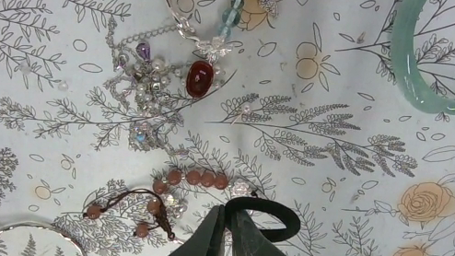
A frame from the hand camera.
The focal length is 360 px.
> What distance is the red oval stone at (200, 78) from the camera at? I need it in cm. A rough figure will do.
17 cm
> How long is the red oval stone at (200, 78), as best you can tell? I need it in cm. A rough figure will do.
2 cm
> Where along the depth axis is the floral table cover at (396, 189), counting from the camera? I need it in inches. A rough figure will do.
8 in
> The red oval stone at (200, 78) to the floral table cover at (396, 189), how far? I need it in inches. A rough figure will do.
5 in
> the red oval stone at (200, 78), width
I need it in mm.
12 mm
